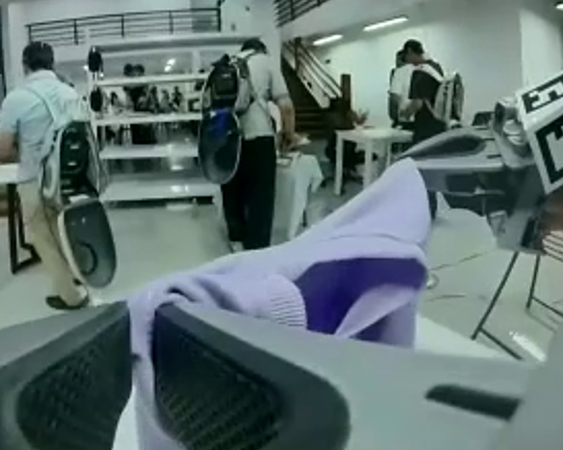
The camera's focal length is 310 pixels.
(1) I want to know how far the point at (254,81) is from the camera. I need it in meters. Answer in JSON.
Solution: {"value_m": 1.919}
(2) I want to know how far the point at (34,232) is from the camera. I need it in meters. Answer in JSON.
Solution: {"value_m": 1.221}
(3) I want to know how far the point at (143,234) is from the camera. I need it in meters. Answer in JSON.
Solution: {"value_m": 2.632}
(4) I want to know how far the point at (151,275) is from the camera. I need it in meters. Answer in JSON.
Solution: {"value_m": 2.088}
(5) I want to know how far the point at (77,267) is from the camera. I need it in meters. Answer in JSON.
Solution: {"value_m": 1.238}
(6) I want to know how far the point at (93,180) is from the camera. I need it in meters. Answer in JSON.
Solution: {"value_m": 1.344}
